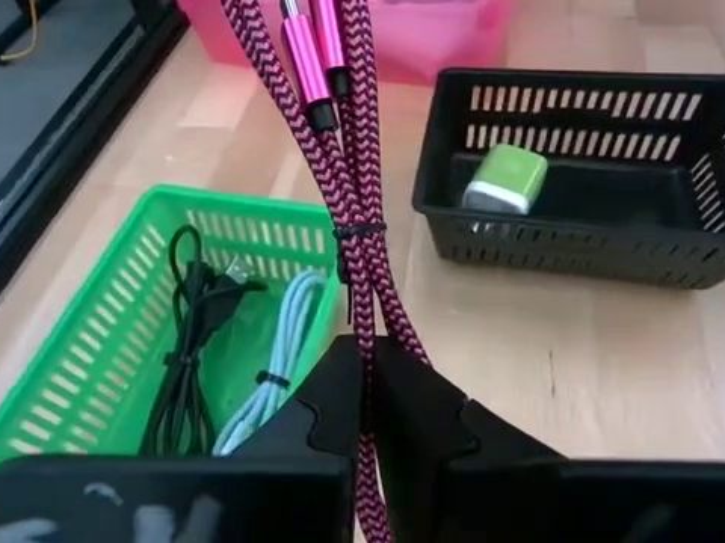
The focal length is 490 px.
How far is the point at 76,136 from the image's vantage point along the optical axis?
0.35 meters

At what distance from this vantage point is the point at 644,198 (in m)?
0.28

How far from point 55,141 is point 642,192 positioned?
0.40 m

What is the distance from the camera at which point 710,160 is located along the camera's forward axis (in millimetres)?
269

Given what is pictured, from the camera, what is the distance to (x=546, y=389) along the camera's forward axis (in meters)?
0.23

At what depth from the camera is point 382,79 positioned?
1.223 ft

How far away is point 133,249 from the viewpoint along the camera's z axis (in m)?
0.23

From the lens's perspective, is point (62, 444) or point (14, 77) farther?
point (14, 77)

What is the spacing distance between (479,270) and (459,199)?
0.161 feet

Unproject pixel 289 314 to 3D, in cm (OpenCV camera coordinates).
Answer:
(-3.5, 2.1, 23.2)

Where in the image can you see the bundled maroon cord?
[361,326]

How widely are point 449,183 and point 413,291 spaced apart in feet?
0.25

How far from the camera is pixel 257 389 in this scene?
0.22 meters

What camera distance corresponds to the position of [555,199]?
0.29 m

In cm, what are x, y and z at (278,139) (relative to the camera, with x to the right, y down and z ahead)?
(-6.0, -9.4, 34.6)

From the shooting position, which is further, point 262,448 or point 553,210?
point 553,210

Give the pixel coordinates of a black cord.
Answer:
[189,355]

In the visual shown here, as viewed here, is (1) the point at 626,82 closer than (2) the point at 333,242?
No

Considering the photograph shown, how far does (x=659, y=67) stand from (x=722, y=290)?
7.47 inches
